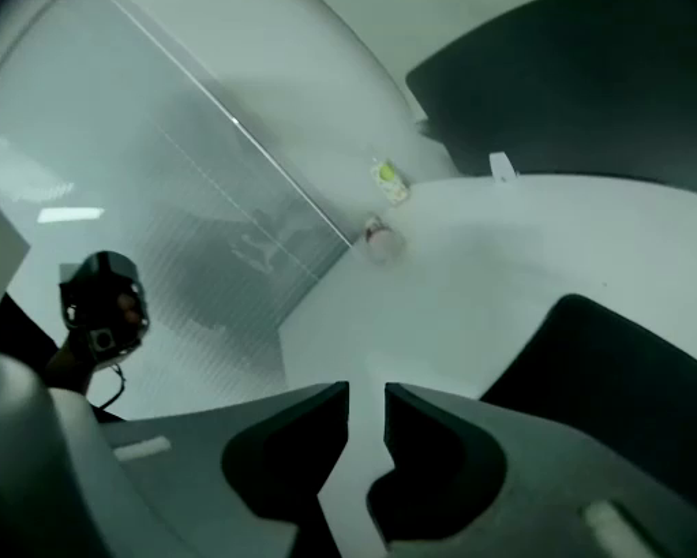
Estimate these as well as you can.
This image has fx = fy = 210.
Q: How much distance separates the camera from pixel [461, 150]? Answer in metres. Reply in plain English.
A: Measured from the camera, pixel [461, 150] is 0.348 metres away.
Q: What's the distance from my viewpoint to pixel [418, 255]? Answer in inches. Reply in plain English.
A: Measured from the camera, pixel [418, 255] is 15.0 inches away.
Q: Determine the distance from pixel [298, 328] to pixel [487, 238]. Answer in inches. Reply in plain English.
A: Going straight from pixel [298, 328] to pixel [487, 238] covers 19.0 inches.
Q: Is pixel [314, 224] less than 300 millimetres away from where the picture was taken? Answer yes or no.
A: no
